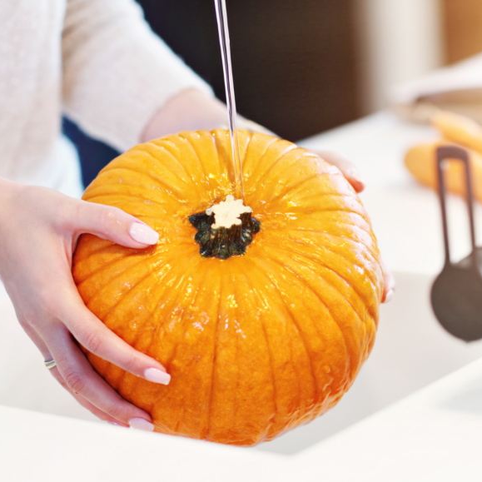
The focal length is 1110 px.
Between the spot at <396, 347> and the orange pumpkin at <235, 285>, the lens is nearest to the orange pumpkin at <235, 285>.
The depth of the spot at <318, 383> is 77.1 cm.
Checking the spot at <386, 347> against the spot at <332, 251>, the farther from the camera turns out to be the spot at <386, 347>.
